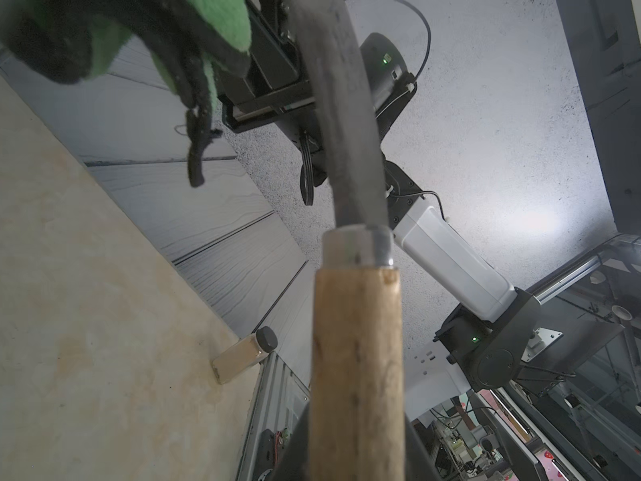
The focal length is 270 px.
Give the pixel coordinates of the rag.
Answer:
(233, 25)

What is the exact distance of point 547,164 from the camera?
582 mm

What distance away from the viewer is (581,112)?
56.0 centimetres

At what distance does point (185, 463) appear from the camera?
1.102 feet

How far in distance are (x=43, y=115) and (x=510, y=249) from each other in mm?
970

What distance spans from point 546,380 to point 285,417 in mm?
532

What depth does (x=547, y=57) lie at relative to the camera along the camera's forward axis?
0.535 m

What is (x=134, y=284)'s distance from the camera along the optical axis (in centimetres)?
43.6

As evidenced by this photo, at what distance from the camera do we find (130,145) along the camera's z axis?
21.58 inches

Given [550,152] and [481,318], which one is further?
[550,152]

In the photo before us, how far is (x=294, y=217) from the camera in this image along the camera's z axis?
604mm

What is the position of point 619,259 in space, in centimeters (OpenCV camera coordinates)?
(72.8, 4.2, 58.6)

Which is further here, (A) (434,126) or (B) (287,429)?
(A) (434,126)

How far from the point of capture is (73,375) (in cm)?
29.6

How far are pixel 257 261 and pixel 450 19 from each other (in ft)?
1.983

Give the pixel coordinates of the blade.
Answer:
(346, 124)

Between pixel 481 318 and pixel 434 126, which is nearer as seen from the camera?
pixel 481 318

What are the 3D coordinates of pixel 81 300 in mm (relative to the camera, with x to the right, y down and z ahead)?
(-289, 69, 353)

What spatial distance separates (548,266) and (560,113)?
1.099 feet
